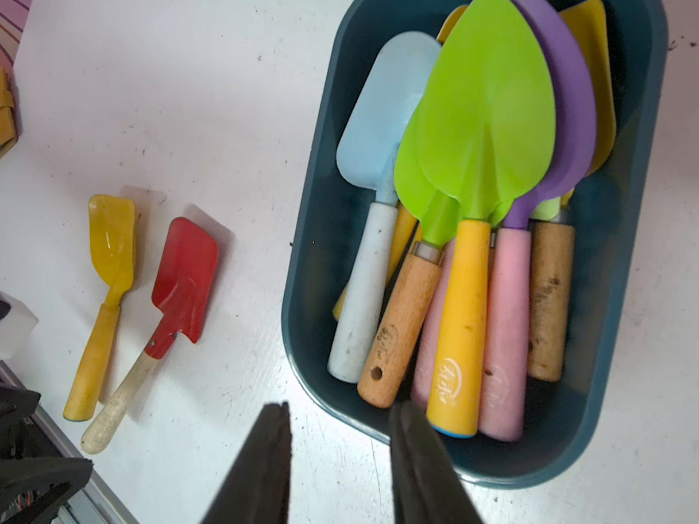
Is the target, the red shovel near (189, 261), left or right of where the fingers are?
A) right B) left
B
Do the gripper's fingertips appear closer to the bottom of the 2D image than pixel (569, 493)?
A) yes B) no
B
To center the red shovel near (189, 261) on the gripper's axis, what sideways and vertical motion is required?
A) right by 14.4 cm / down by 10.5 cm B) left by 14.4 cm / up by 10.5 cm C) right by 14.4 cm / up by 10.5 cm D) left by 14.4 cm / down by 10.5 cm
D
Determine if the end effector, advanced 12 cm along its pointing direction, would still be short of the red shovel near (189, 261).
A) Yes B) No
A
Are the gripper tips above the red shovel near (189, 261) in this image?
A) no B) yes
A
